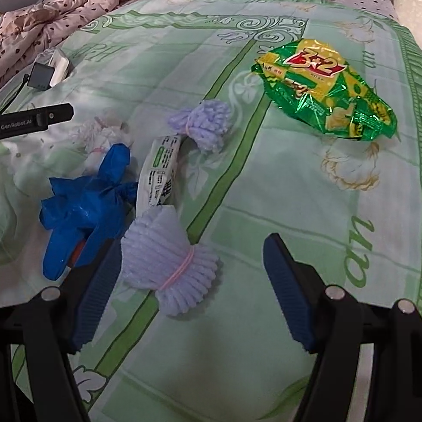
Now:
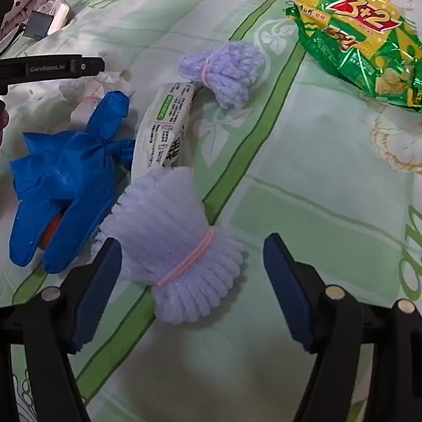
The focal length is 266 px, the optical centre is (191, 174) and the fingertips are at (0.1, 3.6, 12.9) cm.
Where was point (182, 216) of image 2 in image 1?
[171, 240]
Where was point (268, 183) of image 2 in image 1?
[238, 209]
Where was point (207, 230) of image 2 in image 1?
[190, 249]
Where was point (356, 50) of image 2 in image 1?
[309, 95]
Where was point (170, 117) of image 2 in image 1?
[163, 164]
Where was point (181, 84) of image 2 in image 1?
[170, 137]
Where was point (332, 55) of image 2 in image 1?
[292, 101]
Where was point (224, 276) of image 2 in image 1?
[203, 281]
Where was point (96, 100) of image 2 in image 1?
[103, 151]
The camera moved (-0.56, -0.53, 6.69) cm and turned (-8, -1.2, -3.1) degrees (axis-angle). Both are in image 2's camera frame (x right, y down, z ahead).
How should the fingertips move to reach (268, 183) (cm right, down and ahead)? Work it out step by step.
Match in image 1: (238, 209)
Lens distortion: small
Corrected for the turn = (238, 209) rotated by (8, 1.2, 3.1) degrees = (242, 174)
Shift in x = 242 - 268 = -26 px
Pixels from centre = 242 - 191 = 51 px
Depth = (focal length * move right - pixels from centre * move ahead) / shift = (266 * (-0.56) - 51 * 6.69) / (-26) = (-148.96 - 341.19) / (-26) = -490.15 / (-26) = 18.9 cm
Right of the camera ≈ 5.6 cm
Down from the camera ≈ 0.6 cm
From the fingertips = (right, down, depth) - fingertips = (5.6, 0.6, 18.9) - (0.1, 3.6, 12.9) = (5.5, -3.0, 6.0) cm
Would closing now pinch that exact spot? no
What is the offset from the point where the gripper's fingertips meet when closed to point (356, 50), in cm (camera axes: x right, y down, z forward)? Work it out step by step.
Match in image 1: (309, 95)
Lens distortion: too large to triangulate
Estimated depth ≈ 19.0 cm
Right of the camera ≈ 15.3 cm
Down from the camera ≈ -11.5 cm
From the fingertips = (right, down, depth) - fingertips = (15.3, -11.5, 19.0) - (0.1, 3.6, 12.9) = (15.2, -15.1, 6.1) cm
Would closing now pinch that exact spot? no
